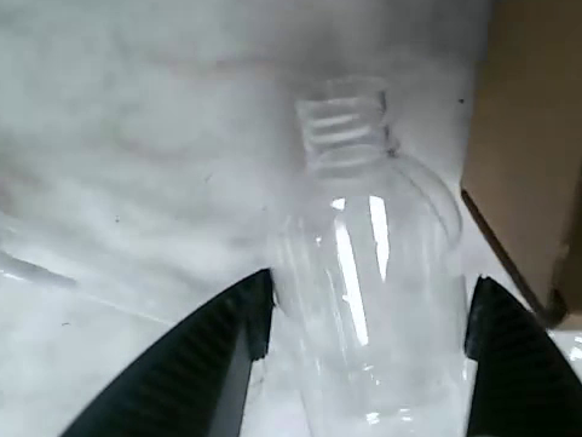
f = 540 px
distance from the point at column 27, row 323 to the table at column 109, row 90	3 inches.
